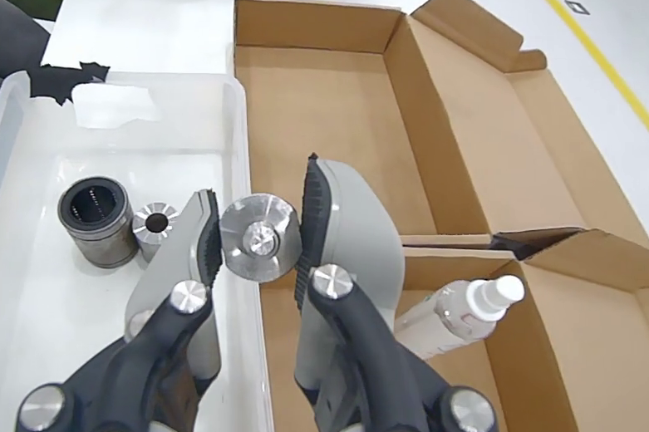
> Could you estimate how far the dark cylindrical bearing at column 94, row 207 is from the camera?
334 millimeters.
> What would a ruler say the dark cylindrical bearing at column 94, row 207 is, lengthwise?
78 millimeters.
